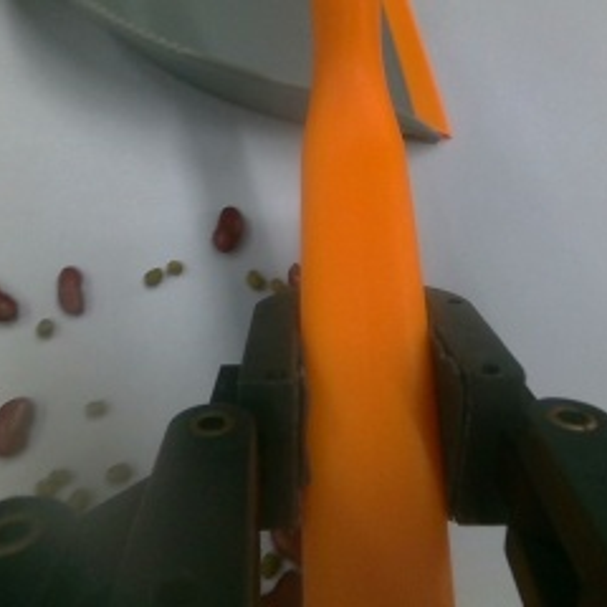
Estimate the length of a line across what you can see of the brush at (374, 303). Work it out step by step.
Physical span ≈ 2.1 cm
Opposite edges: (299, 304), (426, 303)
Span in pixels = sqrt((426 - 299)^2 + (304 - 303)^2) = 127 px
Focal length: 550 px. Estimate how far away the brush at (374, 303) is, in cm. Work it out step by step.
Depth = focal length * physical span / span in pixels = 550 * 2.1 / 127 = 9.1 cm
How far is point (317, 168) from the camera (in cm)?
9.5
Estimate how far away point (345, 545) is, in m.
0.075
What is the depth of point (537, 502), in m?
0.067
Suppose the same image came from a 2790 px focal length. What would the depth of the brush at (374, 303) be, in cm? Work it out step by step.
Depth = focal length * physical span / span in pixels = 2790 * 2.1 / 127 = 46.1 cm
